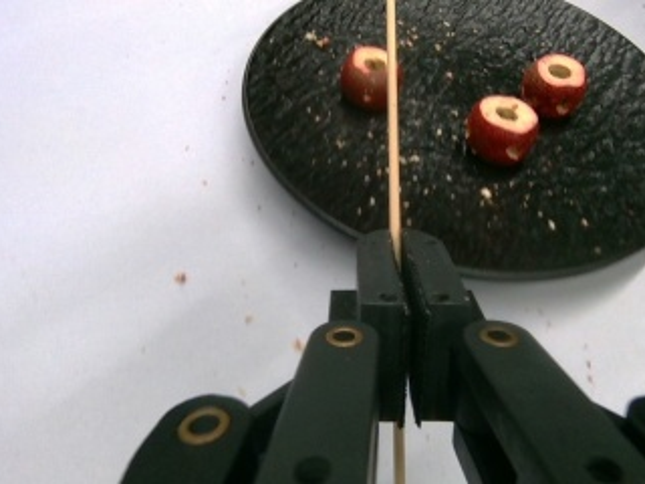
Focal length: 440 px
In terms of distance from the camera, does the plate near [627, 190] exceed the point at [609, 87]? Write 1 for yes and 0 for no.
0

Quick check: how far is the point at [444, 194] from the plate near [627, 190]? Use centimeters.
7.9

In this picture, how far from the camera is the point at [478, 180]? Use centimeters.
18.8

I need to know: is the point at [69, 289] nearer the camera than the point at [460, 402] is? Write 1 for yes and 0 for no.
0

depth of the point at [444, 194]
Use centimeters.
18.2

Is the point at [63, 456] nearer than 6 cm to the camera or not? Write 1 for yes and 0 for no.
0

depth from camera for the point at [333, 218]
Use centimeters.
16.0

